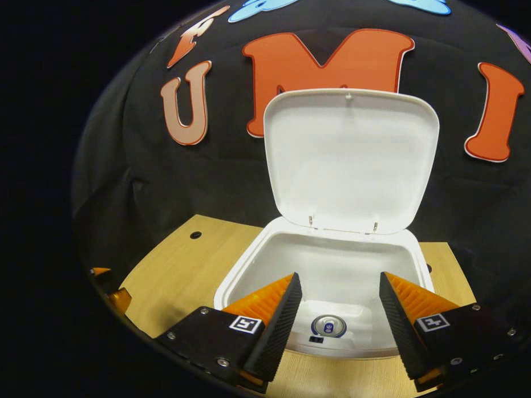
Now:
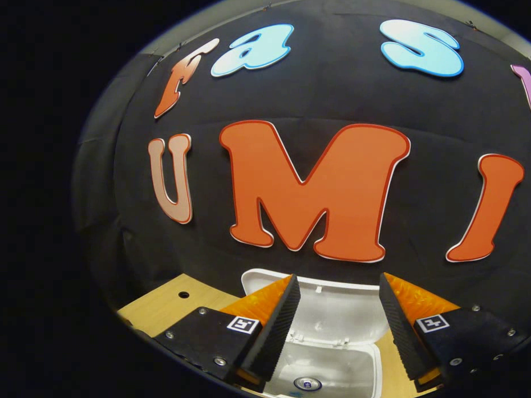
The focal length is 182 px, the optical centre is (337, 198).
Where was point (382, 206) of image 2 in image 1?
[397, 83]
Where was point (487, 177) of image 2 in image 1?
[489, 78]
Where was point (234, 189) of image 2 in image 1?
[255, 86]
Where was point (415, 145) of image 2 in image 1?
[419, 46]
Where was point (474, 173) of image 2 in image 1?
[476, 72]
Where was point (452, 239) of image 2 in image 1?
[468, 129]
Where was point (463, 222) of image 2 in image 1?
[475, 114]
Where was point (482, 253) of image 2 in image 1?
[499, 155]
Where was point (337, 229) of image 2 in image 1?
hidden
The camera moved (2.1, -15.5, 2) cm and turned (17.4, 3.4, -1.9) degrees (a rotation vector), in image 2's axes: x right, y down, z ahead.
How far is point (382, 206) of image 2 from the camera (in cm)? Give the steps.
Match in image 1: (397, 83)
Lens distortion: too large to triangulate
Estimated depth ≈ 30.4 cm
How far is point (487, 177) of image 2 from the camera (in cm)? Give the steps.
Match in image 1: (489, 78)
Lens distortion: too large to triangulate
Estimated depth ≈ 26.3 cm
